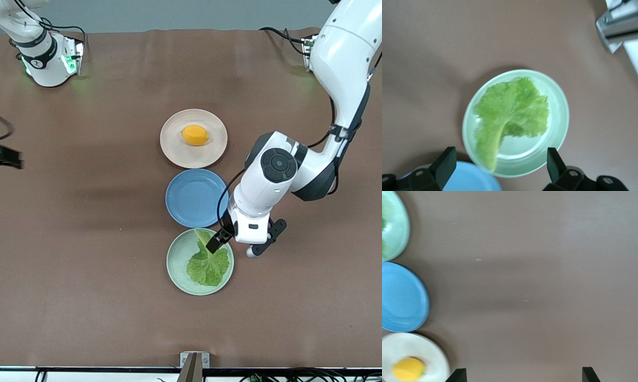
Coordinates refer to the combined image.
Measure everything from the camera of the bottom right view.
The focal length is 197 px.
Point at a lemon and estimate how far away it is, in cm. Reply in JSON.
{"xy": [409, 369], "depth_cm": 54.2}
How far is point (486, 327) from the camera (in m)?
0.545
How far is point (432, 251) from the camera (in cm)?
49.4
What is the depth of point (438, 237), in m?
0.483
